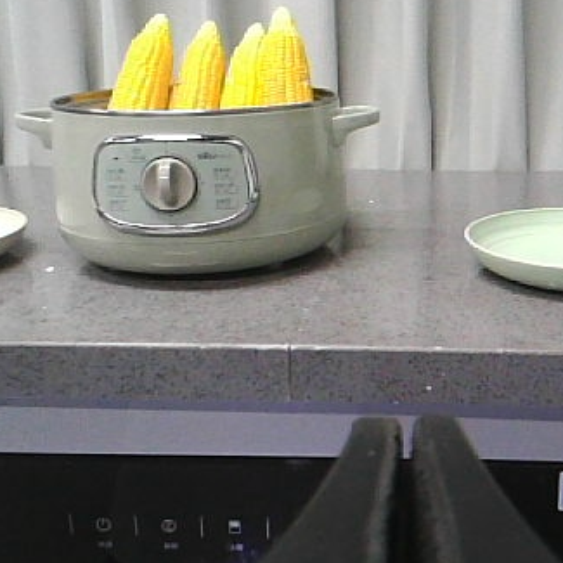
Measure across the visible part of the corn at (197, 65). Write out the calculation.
Physical span ≈ 4.1 cm
Edge pixels: (182, 62), (226, 72)
Span in the image = √((226 − 182)² + (72 − 62)²) = 45 px
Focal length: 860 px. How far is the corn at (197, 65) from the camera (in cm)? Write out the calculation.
Depth = focal length × physical span / span in the image = 860 × 4.1 / 45 = 78.4 cm
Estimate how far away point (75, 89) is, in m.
1.176
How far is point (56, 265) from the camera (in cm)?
73.2
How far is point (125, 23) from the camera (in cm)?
112.9
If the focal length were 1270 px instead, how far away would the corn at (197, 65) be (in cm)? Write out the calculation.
Depth = focal length × physical span / span in the image = 1270 × 4.1 / 45 = 115.7 cm
